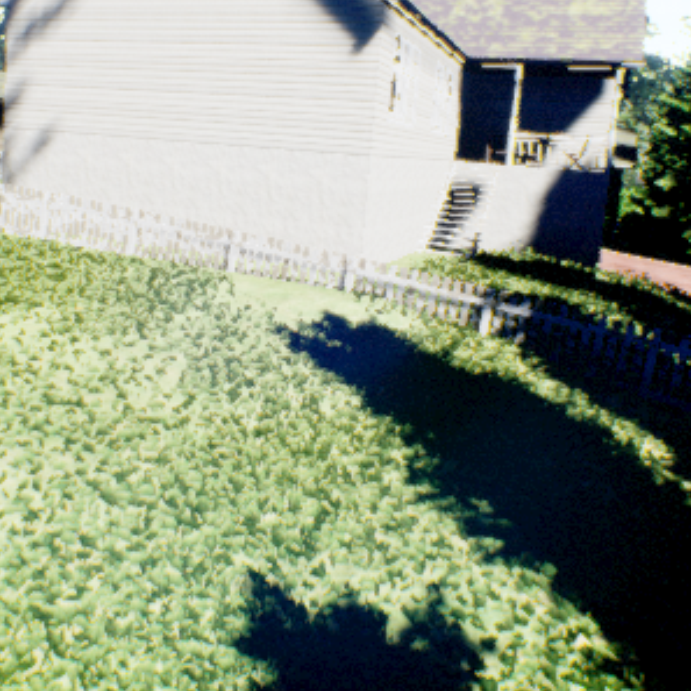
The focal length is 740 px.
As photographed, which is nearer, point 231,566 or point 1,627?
point 1,627

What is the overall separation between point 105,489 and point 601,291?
13653 millimetres

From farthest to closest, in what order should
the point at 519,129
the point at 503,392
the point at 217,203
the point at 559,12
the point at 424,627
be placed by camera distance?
the point at 519,129 > the point at 559,12 > the point at 217,203 > the point at 503,392 > the point at 424,627

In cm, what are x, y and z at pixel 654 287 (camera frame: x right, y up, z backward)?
(805, 169, -2048)

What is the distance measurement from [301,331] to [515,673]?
702 centimetres

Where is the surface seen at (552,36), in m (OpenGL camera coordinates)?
(6.81, 10.28, -24.04)

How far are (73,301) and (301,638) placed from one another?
764 cm

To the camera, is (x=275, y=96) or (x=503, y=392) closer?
(x=503, y=392)

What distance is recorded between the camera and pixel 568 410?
1095 centimetres

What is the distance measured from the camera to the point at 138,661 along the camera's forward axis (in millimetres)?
4826

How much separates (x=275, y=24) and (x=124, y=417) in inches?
446

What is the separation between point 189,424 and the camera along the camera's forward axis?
312 inches

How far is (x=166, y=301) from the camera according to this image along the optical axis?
39.1 ft

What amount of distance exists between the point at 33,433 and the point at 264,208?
10.7m

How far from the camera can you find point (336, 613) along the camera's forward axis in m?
5.73

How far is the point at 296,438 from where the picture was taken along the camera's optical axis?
8217mm

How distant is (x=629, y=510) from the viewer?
8381 millimetres

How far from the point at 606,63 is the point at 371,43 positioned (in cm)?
1071

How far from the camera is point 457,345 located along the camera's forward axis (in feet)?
42.3

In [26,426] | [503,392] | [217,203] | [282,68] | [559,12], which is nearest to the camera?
[26,426]

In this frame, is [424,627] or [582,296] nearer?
[424,627]

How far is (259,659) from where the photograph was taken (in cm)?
514

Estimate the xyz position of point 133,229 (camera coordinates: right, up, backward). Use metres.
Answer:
(-4.74, 2.62, -16.04)
